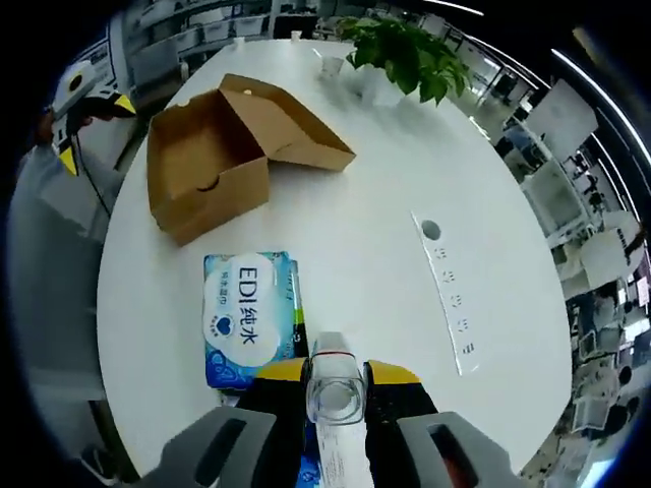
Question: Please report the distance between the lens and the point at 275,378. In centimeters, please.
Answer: ~7.8 cm

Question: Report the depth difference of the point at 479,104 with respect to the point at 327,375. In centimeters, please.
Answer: ~278.6 cm

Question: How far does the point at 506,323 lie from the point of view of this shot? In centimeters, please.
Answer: ~31.9 cm

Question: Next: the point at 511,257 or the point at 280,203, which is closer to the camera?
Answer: the point at 280,203

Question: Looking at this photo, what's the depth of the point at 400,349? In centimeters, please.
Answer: ~26.3 cm

